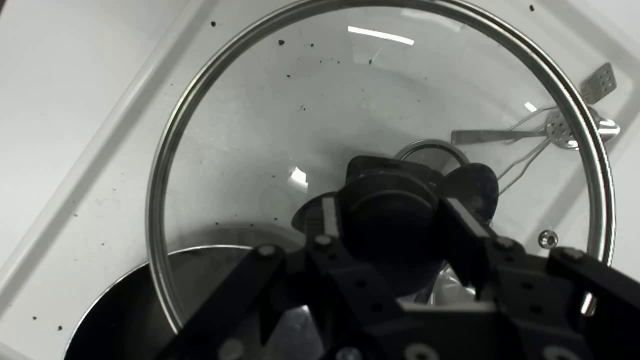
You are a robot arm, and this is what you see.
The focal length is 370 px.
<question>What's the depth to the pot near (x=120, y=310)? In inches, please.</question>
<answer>12.0 in.</answer>
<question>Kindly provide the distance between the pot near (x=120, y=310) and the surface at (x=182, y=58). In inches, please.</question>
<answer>9.3 in.</answer>
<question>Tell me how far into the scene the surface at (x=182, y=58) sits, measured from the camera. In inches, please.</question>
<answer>14.2 in.</answer>
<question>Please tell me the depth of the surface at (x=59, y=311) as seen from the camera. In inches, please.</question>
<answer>14.5 in.</answer>
